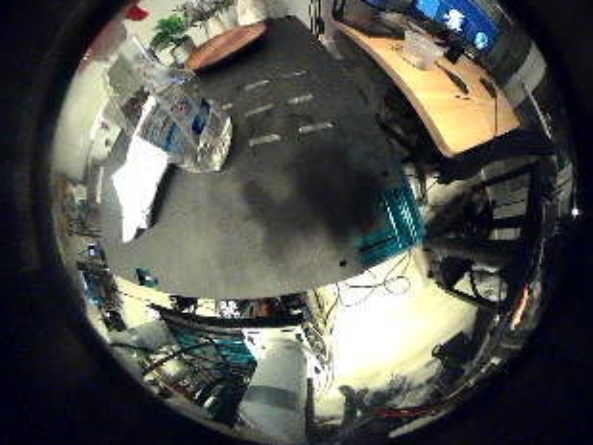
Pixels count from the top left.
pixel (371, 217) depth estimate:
166 mm
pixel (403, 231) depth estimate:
170 mm
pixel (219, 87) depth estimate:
198 mm
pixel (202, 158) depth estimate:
150 mm
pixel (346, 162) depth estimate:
168 mm
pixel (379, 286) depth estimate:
963 mm
